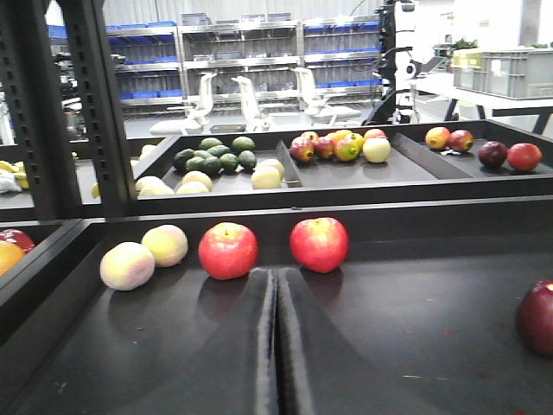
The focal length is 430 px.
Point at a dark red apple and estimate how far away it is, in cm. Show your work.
Pixel: (320, 241)
Opposite edges: (290, 245), (347, 245)
Size in pixels = 347 - 290 = 57 px
Actual size ~ 9.5 cm
Distance from the camera = focal length * actual size / size in pixels = 430 * 9.5 / 57 = 71.7 cm
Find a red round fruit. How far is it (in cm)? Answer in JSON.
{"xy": [524, 155], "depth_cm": 113.9}
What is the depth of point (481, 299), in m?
0.622
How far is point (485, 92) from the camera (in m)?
2.270
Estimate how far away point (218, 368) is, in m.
0.070
